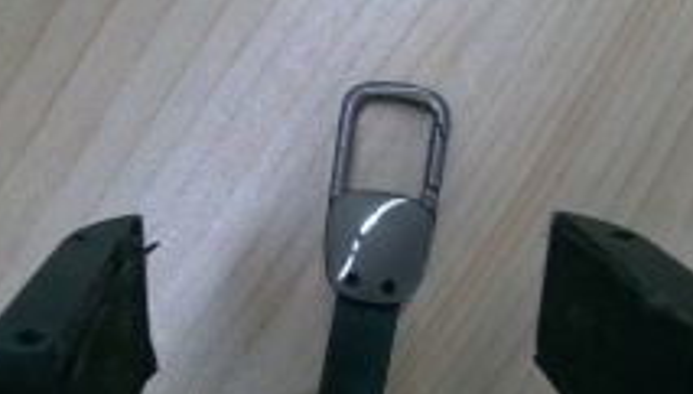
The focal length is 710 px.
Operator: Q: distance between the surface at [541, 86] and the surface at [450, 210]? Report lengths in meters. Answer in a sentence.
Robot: The actual distance between the surface at [541, 86] and the surface at [450, 210] is close to 0.030m.
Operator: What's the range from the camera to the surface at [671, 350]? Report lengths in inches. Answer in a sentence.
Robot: The range from the camera to the surface at [671, 350] is 3.0in.
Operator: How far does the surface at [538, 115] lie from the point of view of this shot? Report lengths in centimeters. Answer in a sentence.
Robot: From where the picture was taken, the surface at [538, 115] is about 14.4cm away.
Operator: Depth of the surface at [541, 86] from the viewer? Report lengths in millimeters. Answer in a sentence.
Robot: In this image, the depth of the surface at [541, 86] is roughly 144mm.
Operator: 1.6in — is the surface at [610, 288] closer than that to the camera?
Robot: no
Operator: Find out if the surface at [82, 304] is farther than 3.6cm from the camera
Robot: yes
